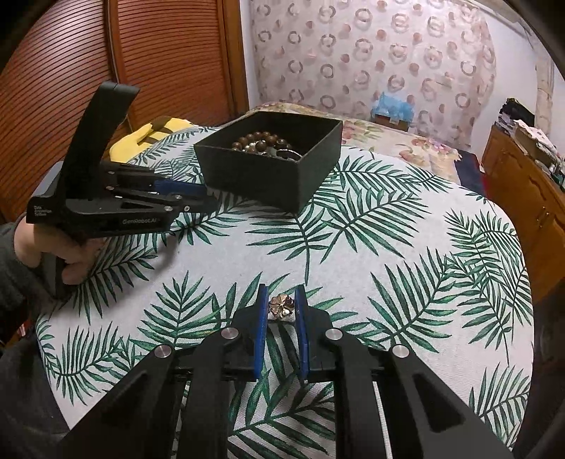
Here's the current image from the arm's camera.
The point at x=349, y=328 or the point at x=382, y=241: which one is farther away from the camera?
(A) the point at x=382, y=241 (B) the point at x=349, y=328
A
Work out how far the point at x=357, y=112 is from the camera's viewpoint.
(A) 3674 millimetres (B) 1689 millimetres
B
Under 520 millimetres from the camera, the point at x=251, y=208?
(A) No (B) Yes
B
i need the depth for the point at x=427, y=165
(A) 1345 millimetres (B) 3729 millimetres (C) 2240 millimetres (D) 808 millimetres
D
